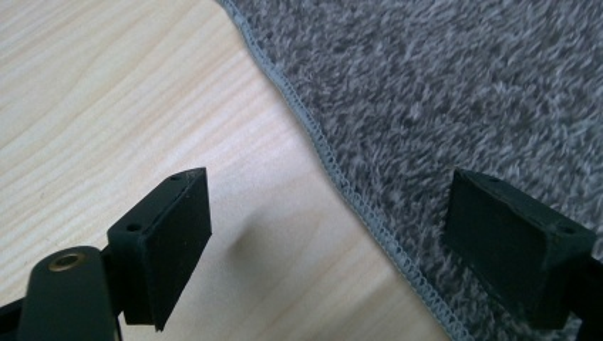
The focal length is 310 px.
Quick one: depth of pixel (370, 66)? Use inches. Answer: 5.0 in
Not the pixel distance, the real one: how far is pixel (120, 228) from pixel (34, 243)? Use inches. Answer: 3.8 in
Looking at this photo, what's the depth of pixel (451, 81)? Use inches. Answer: 4.6 in
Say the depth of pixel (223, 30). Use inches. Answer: 5.8 in
